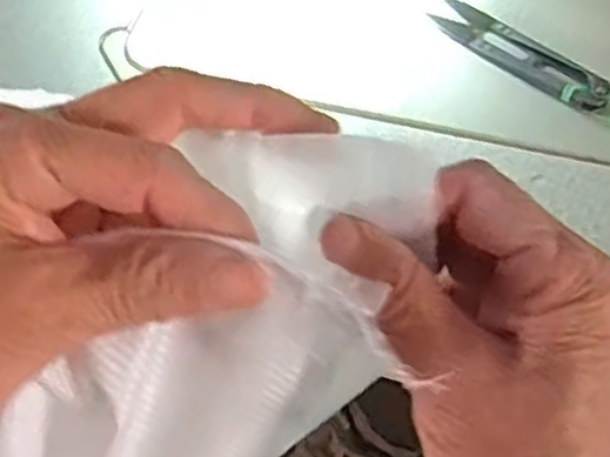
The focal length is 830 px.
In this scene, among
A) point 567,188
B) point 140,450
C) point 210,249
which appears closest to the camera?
point 210,249

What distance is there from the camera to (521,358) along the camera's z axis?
21.0 cm

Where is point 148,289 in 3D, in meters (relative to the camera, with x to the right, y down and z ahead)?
(-0.037, 0.015, 0.199)

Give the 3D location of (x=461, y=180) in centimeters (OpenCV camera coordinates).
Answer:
(4.2, -1.3, 22.1)

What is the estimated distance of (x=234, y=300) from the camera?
0.666 ft

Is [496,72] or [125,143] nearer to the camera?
[125,143]

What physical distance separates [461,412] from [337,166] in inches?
2.82

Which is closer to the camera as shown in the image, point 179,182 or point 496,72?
point 179,182

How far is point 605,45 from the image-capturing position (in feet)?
1.28

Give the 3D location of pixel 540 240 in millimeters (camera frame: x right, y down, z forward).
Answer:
(60, 3, 212)

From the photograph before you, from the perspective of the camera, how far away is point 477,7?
41.3 centimetres

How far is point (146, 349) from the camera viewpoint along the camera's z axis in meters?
0.22

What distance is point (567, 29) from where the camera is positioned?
15.77 inches

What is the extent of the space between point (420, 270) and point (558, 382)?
0.05 metres

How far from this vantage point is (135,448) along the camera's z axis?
248 millimetres

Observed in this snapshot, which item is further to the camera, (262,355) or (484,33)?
(484,33)

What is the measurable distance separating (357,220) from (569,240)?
0.187ft

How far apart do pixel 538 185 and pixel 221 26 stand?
0.579ft

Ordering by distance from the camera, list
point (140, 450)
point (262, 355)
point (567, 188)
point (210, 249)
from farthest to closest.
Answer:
point (567, 188) > point (140, 450) > point (262, 355) > point (210, 249)

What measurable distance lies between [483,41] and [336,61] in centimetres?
7.2

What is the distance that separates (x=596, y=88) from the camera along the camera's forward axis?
374 millimetres

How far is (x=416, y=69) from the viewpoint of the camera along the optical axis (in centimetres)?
39.6

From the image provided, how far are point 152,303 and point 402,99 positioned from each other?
22.2cm
